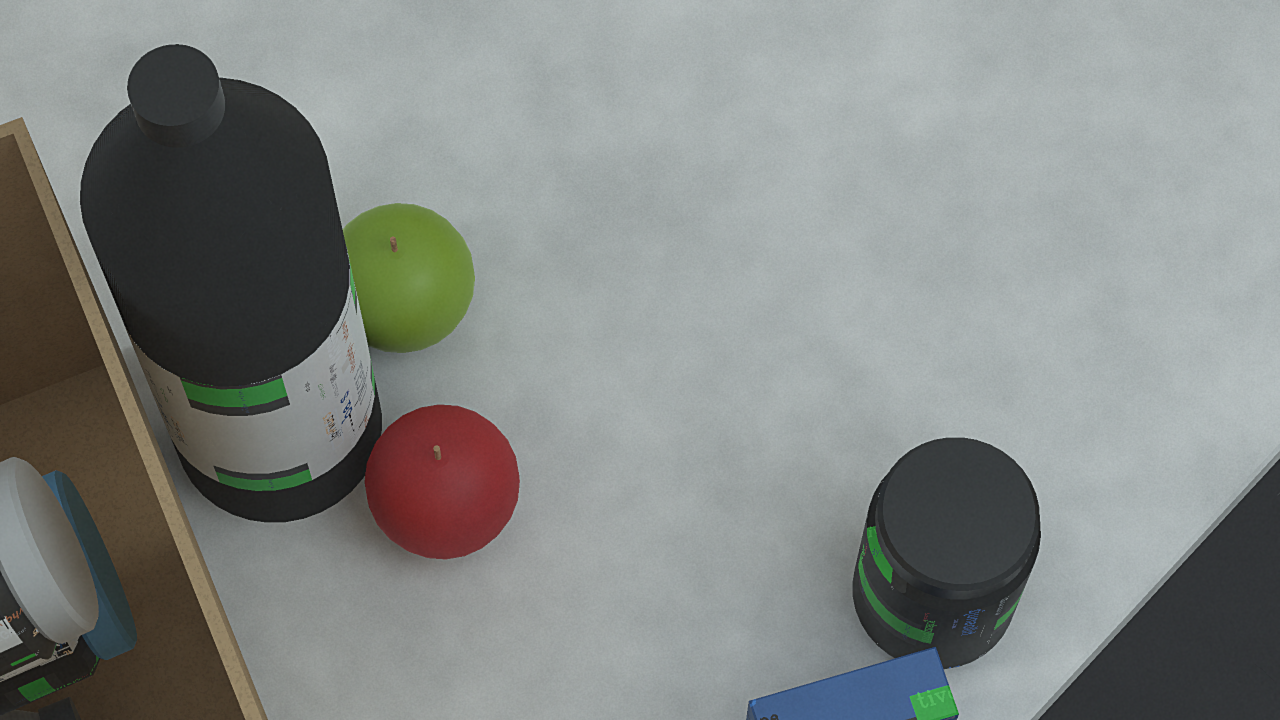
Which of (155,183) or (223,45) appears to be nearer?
(155,183)

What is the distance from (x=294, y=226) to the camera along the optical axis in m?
1.013

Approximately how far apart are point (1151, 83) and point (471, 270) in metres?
0.320

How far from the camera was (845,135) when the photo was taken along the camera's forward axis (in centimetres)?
129.7

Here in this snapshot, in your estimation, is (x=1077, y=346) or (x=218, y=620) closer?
(x=218, y=620)

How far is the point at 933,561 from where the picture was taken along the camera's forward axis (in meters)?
1.112

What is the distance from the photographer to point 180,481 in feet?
4.052

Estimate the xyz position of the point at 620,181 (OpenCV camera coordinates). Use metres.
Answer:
(-0.009, -0.078, 1.289)

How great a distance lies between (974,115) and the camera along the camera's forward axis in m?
1.301

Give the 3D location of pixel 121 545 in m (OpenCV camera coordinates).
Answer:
(-0.216, 0.077, 1.221)

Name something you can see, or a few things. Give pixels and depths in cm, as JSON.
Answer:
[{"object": "bottle", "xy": [234, 286], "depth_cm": 101.0}]

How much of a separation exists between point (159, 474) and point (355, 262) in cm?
23.0

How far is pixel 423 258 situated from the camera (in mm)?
1212

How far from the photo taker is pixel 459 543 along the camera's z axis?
118.6cm

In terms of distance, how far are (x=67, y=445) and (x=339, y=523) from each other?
0.396ft

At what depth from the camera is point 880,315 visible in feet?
4.150

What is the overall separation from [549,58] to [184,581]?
0.943ft

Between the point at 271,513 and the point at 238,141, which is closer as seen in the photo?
the point at 238,141
